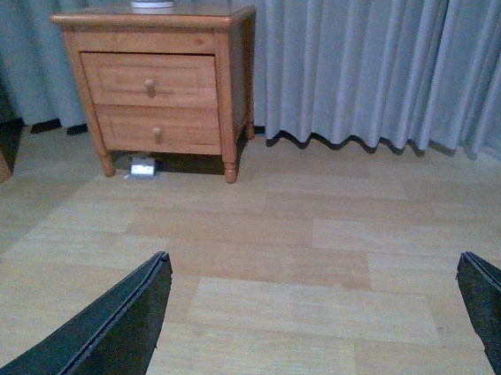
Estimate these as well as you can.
Input: For a grab at the centre of this view, which way should the robot correct to get the drawer at (122, 80), left or right?
(A) left
(B) right
Output: A
Input: Would cropping away the right half of this picture keep the drawer at (122, 80) in view?
(A) no
(B) yes
Output: B
